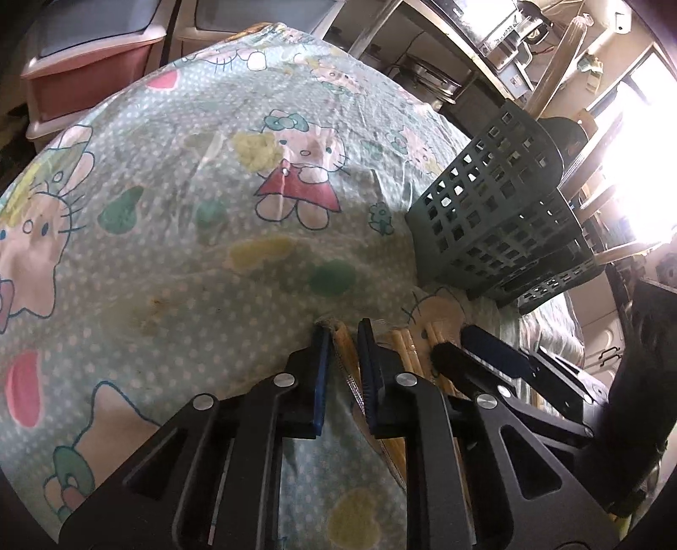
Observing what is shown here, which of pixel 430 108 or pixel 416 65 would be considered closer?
pixel 430 108

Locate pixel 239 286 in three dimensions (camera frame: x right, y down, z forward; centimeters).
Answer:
(-4.0, 0.7, 10.1)

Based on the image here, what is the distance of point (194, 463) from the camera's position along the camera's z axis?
1.69 inches

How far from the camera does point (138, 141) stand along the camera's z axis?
0.107 meters

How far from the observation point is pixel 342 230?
14.8 centimetres

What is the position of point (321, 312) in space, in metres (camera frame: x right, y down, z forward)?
(-0.007, 0.019, 0.119)

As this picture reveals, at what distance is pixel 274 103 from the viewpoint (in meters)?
0.185

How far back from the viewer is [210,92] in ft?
0.506

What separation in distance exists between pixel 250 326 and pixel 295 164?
0.108 meters

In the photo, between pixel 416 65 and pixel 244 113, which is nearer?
pixel 244 113

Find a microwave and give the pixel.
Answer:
(499,21)

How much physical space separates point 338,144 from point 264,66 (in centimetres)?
14.8

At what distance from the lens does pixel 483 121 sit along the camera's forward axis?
119.9cm

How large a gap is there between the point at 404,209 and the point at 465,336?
0.104 m

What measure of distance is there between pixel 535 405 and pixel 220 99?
1.293 feet

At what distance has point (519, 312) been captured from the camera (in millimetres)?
224

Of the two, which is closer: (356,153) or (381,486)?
(381,486)

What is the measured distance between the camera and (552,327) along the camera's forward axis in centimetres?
25.9
